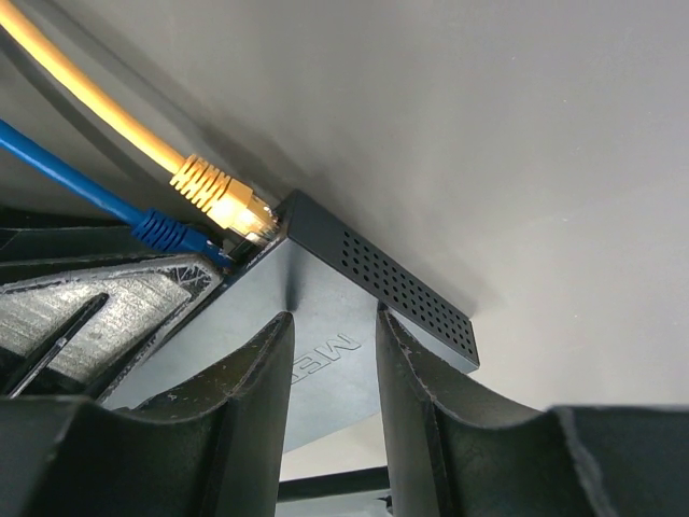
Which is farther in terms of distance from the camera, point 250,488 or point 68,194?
point 68,194

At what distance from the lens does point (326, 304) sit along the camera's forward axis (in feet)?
0.501

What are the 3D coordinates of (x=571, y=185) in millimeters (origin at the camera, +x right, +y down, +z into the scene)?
(85, -27, 150)

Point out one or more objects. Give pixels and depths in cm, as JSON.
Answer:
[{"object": "flat black box", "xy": [398, 284], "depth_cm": 16.2}, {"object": "little blue plastic plug", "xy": [163, 228], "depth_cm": 14.7}]

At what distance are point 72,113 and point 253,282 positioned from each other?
0.275ft

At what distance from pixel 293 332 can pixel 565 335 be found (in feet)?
0.489

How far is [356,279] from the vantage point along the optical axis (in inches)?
5.76

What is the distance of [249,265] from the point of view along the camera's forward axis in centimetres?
14.4

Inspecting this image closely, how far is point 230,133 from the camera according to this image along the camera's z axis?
0.463ft

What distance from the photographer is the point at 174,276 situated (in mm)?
144

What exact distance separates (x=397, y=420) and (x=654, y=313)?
0.174 meters

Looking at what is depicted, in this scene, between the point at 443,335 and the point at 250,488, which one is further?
the point at 443,335

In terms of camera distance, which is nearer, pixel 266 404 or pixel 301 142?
pixel 266 404

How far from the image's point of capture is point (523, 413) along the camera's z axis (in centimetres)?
6.4

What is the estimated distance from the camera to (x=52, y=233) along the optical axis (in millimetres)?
151

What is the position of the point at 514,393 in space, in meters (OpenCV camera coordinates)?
(0.105, 0.082, 0.246)

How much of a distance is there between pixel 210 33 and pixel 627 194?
6.12 inches

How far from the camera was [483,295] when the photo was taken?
18.9 cm
